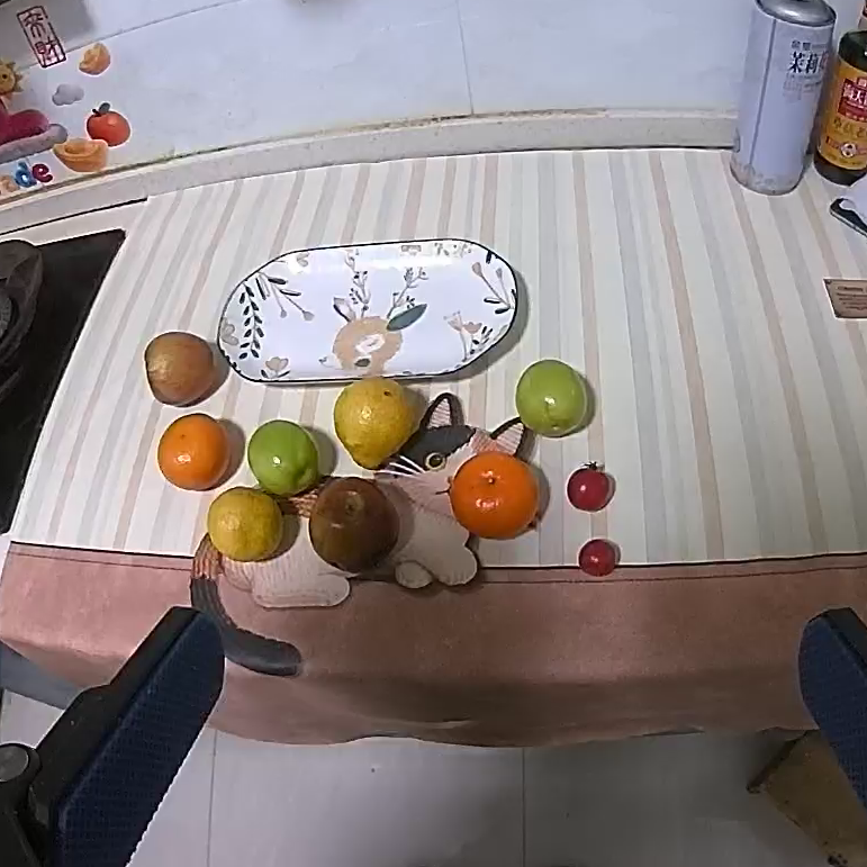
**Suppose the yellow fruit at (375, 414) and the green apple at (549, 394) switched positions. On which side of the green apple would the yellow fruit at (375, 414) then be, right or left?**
right

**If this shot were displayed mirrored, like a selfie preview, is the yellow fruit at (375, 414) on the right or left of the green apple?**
right

